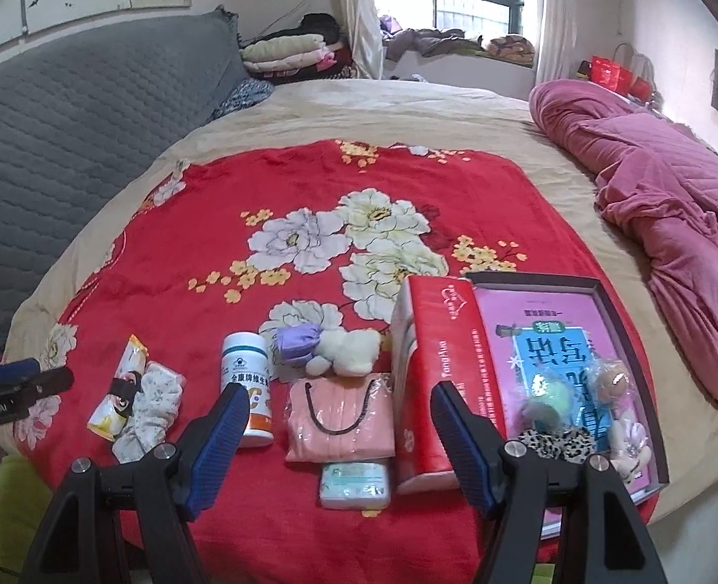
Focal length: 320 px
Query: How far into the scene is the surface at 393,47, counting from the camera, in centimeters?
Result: 212.0
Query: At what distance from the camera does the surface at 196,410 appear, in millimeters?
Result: 275
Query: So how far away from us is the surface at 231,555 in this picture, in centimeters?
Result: 17.7
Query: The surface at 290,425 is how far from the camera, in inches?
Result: 9.7
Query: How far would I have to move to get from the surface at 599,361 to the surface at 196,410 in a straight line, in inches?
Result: 18.6
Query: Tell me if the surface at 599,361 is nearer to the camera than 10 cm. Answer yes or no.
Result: No.
